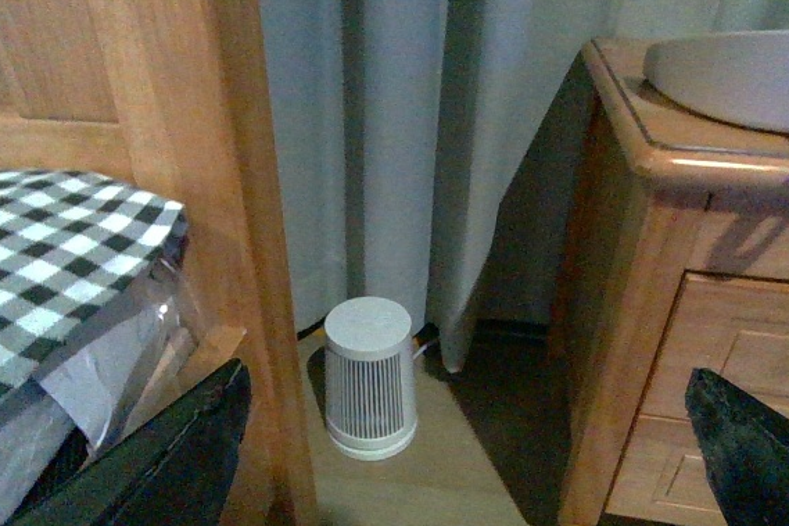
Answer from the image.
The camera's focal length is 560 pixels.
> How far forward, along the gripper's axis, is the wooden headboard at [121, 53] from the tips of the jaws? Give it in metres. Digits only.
0.206
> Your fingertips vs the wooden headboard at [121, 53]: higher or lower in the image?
Lower
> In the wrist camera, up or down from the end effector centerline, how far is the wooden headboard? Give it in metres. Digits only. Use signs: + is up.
0.026
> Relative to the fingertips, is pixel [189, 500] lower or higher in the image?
Lower
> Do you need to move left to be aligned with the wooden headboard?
Yes
